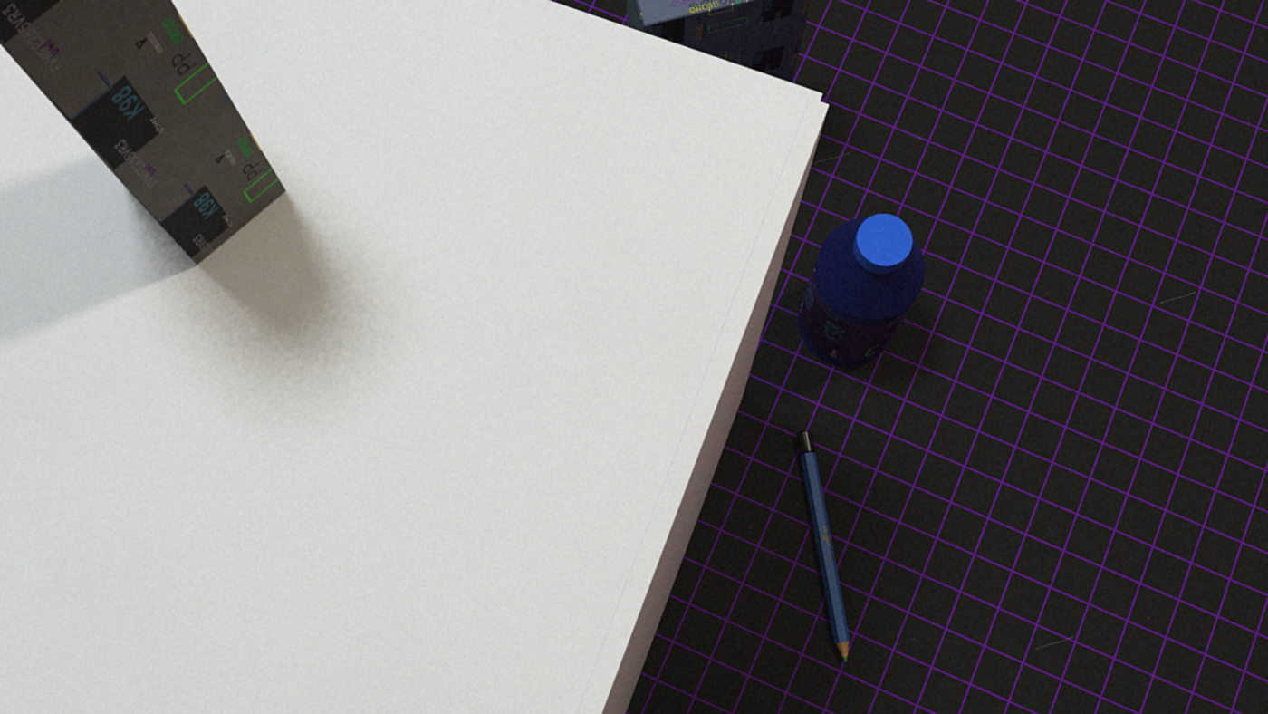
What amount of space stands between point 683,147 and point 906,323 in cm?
44.7

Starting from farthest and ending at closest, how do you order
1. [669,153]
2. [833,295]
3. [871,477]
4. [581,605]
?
[871,477]
[833,295]
[669,153]
[581,605]

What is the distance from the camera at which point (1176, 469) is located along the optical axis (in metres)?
0.891

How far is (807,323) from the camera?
88.3 cm

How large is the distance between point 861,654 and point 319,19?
1.707 feet

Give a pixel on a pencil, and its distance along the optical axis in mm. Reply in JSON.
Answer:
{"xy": [823, 542], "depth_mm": 870}

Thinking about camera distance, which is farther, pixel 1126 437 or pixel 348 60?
pixel 1126 437

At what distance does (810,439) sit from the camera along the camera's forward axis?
887mm

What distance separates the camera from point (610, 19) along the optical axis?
3.202ft

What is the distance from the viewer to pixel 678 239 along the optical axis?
0.492 meters

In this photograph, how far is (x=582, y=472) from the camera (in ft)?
1.540

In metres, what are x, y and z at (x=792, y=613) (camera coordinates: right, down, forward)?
(0.095, 0.155, 0.867)

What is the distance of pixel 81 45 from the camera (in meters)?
0.359

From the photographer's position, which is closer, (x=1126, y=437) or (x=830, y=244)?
(x=830, y=244)

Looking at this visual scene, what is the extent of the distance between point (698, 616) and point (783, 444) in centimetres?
11.9

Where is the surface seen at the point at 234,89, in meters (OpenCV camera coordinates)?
(-0.141, -0.094, 0.507)

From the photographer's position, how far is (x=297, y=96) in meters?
0.506

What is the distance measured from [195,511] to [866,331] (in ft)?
1.524
